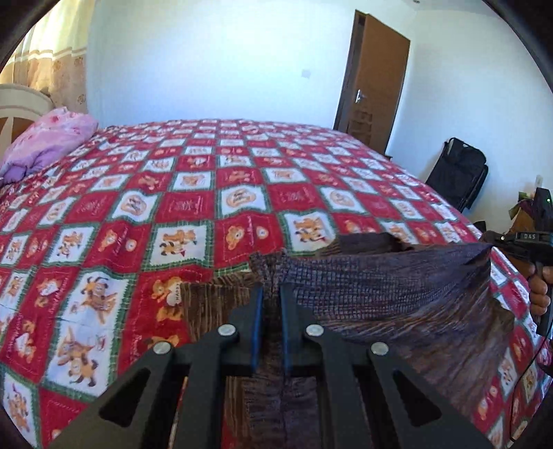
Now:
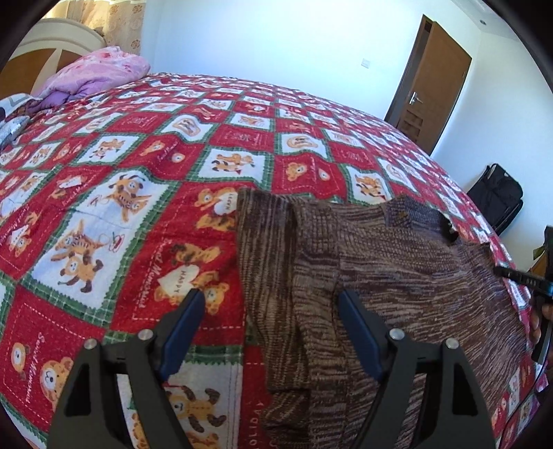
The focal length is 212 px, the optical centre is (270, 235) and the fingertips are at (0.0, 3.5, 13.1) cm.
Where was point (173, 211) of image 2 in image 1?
[136, 306]
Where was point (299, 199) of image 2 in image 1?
[234, 277]
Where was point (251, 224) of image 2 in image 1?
[193, 315]
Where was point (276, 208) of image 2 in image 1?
[212, 295]
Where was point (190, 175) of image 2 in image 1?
[144, 265]
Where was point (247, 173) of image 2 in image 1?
[190, 254]
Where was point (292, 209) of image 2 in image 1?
[226, 292]
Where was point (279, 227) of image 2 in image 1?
[217, 311]
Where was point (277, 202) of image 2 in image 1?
[211, 290]
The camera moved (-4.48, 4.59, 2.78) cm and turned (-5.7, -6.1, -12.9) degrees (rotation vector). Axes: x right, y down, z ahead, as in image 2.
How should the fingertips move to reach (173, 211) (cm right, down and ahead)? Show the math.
In image 1: (136, 306)
Lens distortion: too large to triangulate
Depth ~ 16.7 cm
Right of the camera ~ -8.3 cm
Down from the camera ~ -2.1 cm
Offset = (right, down, depth) - fingertips = (-8.3, -2.1, 16.7) - (0.0, 3.5, 13.1) = (-8.3, -5.6, 3.6) cm
Between the fingers? no
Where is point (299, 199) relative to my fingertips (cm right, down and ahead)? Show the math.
In image 1: (234, 277)
Lens distortion: small
Corrected for the turn = (234, 277) rotated by (5.7, 6.1, 12.9) degrees = (251, 249)
Disparity in y = 249 - 199 = 50 px
Pixels from centre = 249 - 235 = 14 px
Depth = (focal length * move down - pixels from centre * move ahead) / disparity = (212 * 4.59 - 14 * 2.78) / 50 = (973.08 - 38.92) / 50 = 934.16 / 50 = 18.7 cm
Right of the camera = (x - centre x) * depth / focal length = (299 - 270) * 18.7 / 212 = 2.6 cm
Down from the camera = (y - centre y) * depth / focal length = (199 - 235) * 18.7 / 212 = -3.2 cm
Offset = (right, down, depth) - fingertips = (2.6, -3.2, 18.7) - (0.0, 3.5, 13.1) = (2.6, -6.7, 5.6) cm
Between the fingers? no
